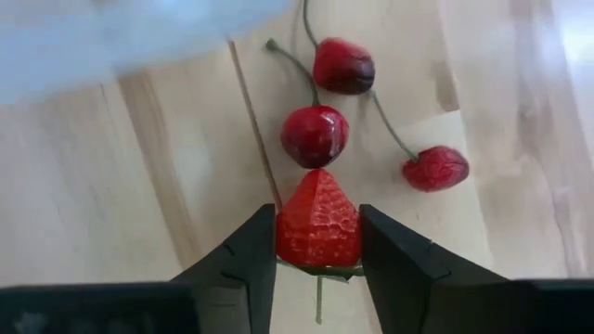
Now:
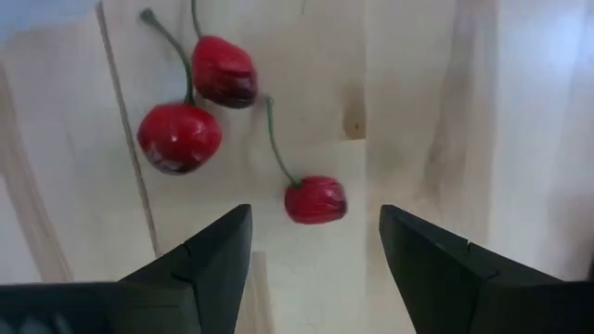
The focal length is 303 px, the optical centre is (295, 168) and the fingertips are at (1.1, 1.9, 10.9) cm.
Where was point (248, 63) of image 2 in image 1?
[364, 51]
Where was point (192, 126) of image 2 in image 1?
[326, 122]
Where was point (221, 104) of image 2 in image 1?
[345, 93]
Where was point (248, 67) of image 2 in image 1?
[366, 53]
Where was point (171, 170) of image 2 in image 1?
[314, 163]
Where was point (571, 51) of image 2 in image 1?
out of view
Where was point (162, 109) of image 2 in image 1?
[298, 112]
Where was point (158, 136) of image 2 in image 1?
[298, 136]
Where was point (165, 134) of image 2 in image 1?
[305, 133]
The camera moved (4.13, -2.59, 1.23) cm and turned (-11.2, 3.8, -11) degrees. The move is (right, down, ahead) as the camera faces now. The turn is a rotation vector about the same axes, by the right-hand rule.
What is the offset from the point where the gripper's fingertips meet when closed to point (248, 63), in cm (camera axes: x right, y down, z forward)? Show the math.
Same point in image 1: (364, 51)
Lens distortion: small
With the camera's turn undone = (364, 51) rotated by (11.2, -3.8, 11) degrees = (377, -5)
Shift in x = 377 - 248 = 129 px
Pixels from centre = 377 - 295 = 82 px
Depth = (focal length * move right - pixels from centre * move ahead) / shift = (303 * 4.13 - 82 * 1.23) / 129 = (1251.39 - 100.86) / 129 = 1150.53 / 129 = 8.9 cm
Right of the camera = (x - centre x) * depth / focal length = (248 - 295) * 8.9 / 303 = -1.4 cm
Down from the camera = (y - centre y) * depth / focal length = (63 - 168) * 8.9 / 303 = -3.1 cm
From the fingertips = (right, down, depth) - fingertips = (-1.4, -3.1, 8.9) - (1.1, 1.9, 10.9) = (-2.5, -5.0, -2.0) cm
Between the fingers? no
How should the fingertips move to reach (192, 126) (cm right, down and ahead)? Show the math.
Same point in image 1: (326, 122)
Lens distortion: small
With the camera's turn undone = (326, 122) rotated by (11.2, -3.8, 11) degrees = (321, 65)
Shift in x = 321 - 192 = 129 px
Pixels from centre = 321 - 295 = 26 px
Depth = (focal length * move right - pixels from centre * move ahead) / shift = (303 * 4.13 - 26 * 1.23) / 129 = (1251.39 - 31.98) / 129 = 1219.41 / 129 = 9.5 cm
Right of the camera = (x - centre x) * depth / focal length = (192 - 295) * 9.5 / 303 = -3.2 cm
Down from the camera = (y - centre y) * depth / focal length = (126 - 168) * 9.5 / 303 = -1.3 cm
From the fingertips = (right, down, depth) - fingertips = (-3.2, -1.3, 9.5) - (1.1, 1.9, 10.9) = (-4.3, -3.2, -1.4) cm
Between the fingers? no
